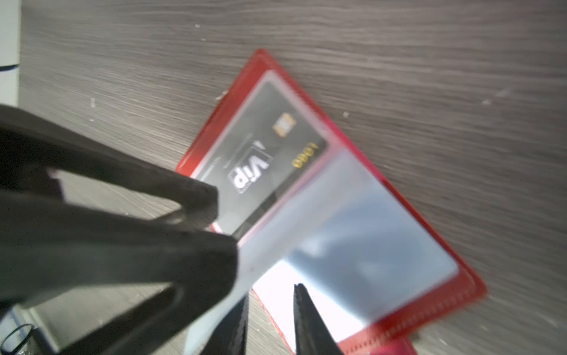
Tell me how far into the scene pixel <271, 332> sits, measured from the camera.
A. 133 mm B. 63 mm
A. 133 mm
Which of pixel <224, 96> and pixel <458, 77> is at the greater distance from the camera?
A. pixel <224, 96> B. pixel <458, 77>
A. pixel <224, 96>
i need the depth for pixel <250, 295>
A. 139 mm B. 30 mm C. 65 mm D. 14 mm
A. 139 mm
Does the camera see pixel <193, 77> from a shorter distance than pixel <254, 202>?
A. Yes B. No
B. No
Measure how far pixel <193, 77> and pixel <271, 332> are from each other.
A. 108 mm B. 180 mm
B. 180 mm
